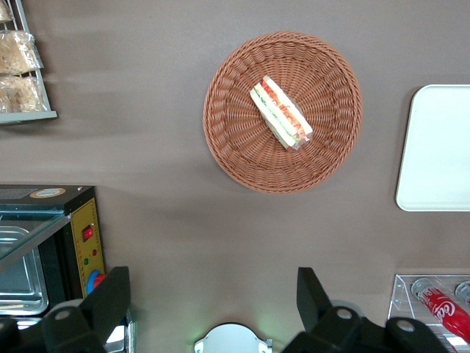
The round reddish-brown wicker basket at pixel (236, 147) has a width of 29.1 centimeters.
